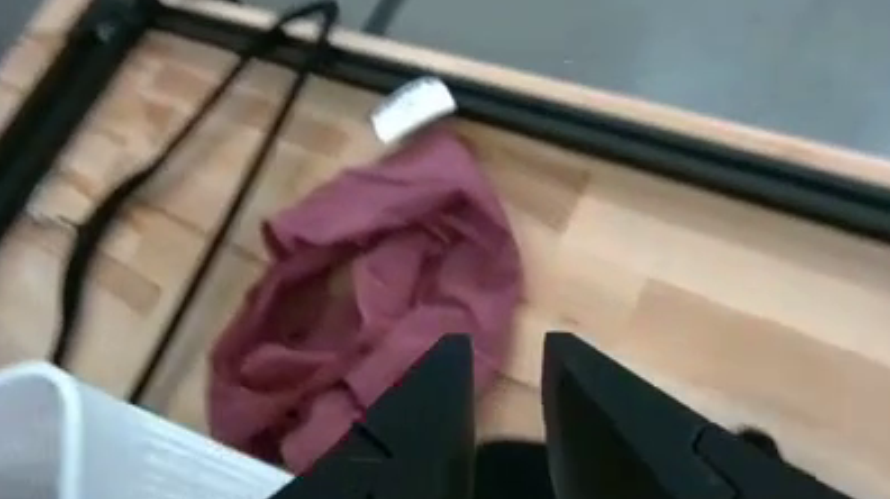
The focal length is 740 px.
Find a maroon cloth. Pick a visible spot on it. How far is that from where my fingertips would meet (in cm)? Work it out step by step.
Where the fingertips would meet: pixel (524, 375), depth ~ 10.9 cm
Maroon cloth: pixel (394, 273), depth ~ 40.2 cm
Forward = object depth - fingertip depth = 40.2 - 10.9 = 29.3 cm
Right of the fingertips ~ -4.3 cm
Down from the fingertips ~ -0.6 cm
Distance = sqrt(forward**2 + right**2 + down**2) = sqrt(29.3**2 + (-4.3)**2 + (-0.6)**2) = 29.6 cm
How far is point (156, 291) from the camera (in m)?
0.509
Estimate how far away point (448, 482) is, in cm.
6.8
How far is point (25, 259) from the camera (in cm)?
58.5
